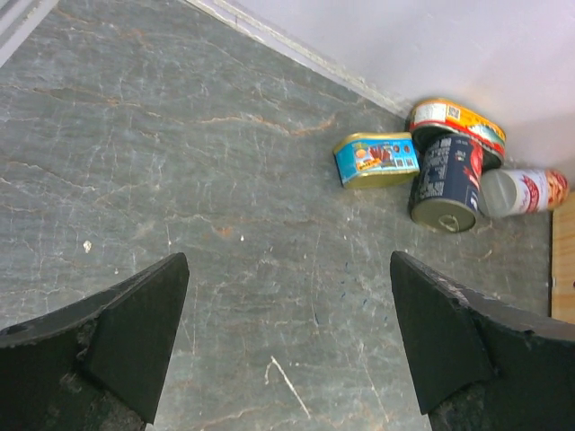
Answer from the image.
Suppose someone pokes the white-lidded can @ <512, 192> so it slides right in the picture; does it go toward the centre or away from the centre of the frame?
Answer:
Away from the centre.
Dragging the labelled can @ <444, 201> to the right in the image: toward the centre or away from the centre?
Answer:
Away from the centre.
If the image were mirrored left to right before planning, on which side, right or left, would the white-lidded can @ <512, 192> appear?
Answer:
Left.
